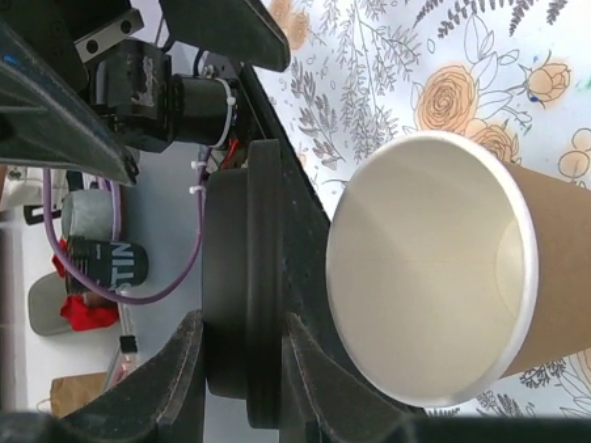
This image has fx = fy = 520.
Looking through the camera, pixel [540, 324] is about 143 millimetres away.
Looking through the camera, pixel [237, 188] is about 138 millimetres away.
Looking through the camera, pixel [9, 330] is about 2245 millimetres away.
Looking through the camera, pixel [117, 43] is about 240 millimetres away.
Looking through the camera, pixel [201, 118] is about 468 millimetres away.
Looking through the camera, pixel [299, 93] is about 408 millimetres away.
